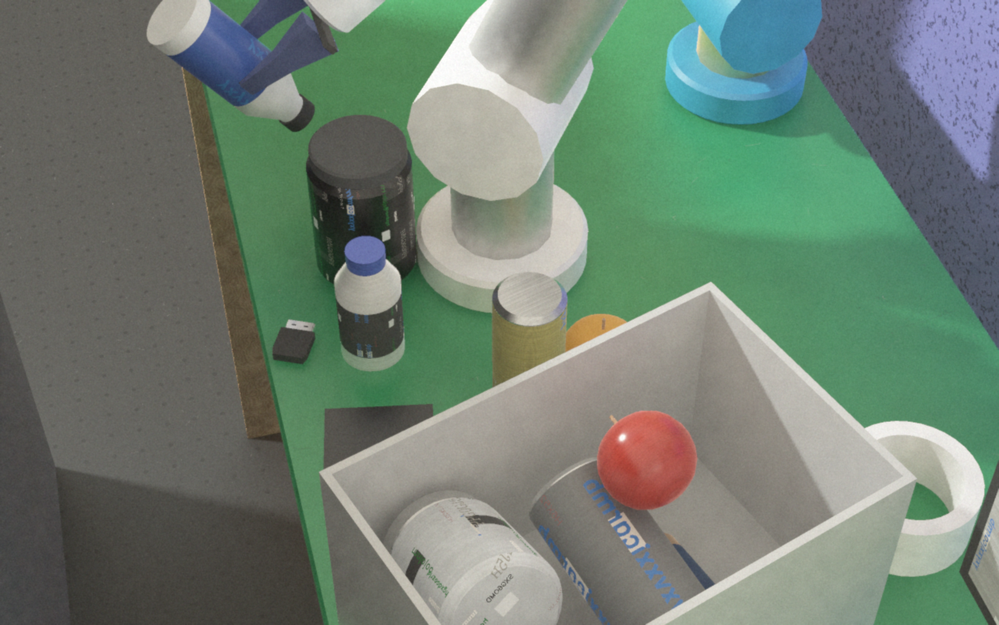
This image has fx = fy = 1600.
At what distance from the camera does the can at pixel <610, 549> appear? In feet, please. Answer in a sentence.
The can at pixel <610, 549> sits about 3.3 ft away.
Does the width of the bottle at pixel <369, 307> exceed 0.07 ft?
yes
